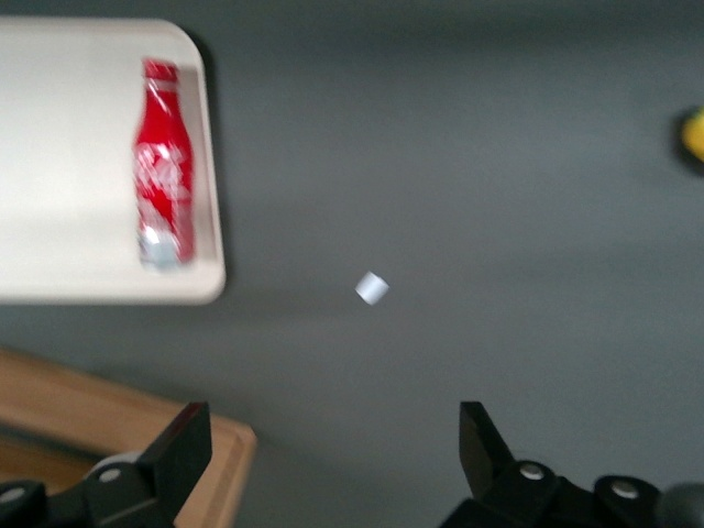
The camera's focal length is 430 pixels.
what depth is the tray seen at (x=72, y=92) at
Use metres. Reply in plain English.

In this image, the depth of the tray seen at (x=72, y=92) is roughly 0.394 metres.

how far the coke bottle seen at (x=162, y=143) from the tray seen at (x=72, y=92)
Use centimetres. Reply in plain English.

The segment joining the coke bottle seen at (x=162, y=143) and the tray seen at (x=72, y=92) has a length of 11.5 centimetres.

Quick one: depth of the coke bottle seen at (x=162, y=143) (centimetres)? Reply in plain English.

In camera coordinates, the coke bottle seen at (x=162, y=143) has a depth of 36.9 centimetres.

